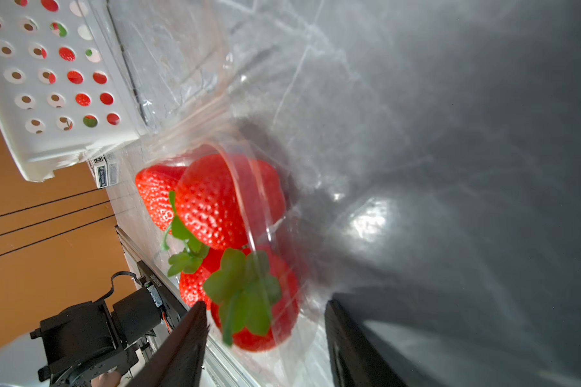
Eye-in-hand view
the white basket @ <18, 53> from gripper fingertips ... 213 mm.
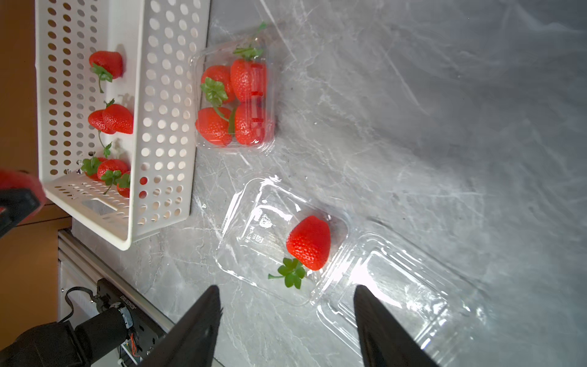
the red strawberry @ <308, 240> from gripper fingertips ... 85 mm.
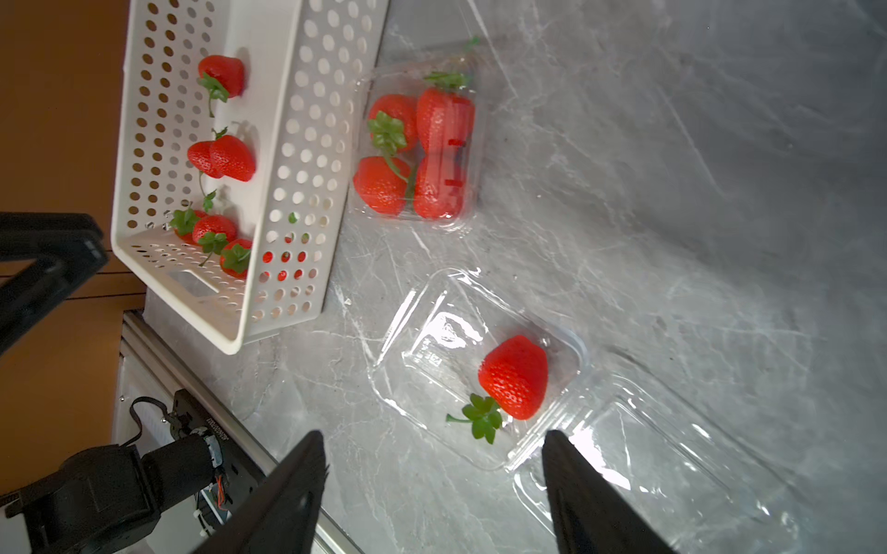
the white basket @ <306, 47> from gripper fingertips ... 234 mm.
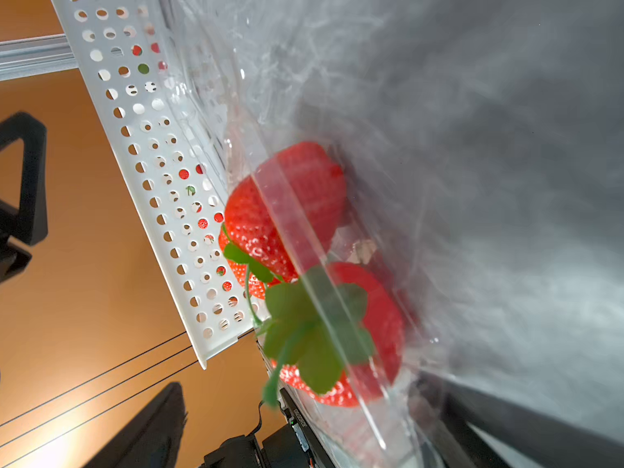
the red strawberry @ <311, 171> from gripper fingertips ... 72 mm.
